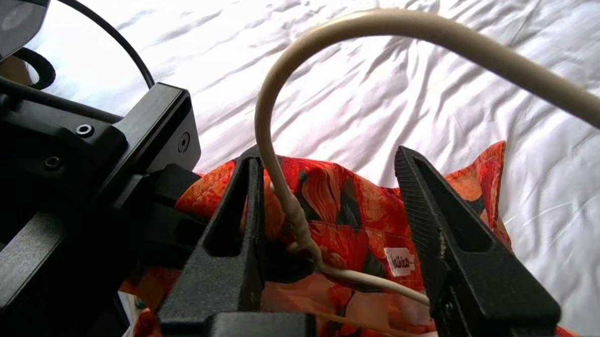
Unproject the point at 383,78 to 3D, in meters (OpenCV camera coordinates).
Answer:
(0.142, -0.154, 0.550)

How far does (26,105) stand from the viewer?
4.80 inches

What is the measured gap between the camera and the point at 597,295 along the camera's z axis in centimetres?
43.3

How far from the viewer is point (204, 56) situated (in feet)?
1.898

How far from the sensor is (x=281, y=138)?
0.525 metres

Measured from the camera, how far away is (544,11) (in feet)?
1.913

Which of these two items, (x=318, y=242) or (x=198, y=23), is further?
(x=198, y=23)

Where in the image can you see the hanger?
(287,197)

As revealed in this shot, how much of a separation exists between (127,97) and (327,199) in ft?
1.756

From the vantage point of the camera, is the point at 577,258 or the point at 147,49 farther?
the point at 147,49

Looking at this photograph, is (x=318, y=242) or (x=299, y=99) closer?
(x=318, y=242)

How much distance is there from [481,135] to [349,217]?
0.456m

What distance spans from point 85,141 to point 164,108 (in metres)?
0.037

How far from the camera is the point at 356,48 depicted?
56.9cm

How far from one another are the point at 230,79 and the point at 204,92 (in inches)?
1.92

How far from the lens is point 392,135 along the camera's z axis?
20.50 inches

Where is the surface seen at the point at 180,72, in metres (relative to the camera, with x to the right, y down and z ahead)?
(-0.210, -0.168, 0.570)

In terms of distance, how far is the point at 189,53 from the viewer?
58.1 centimetres
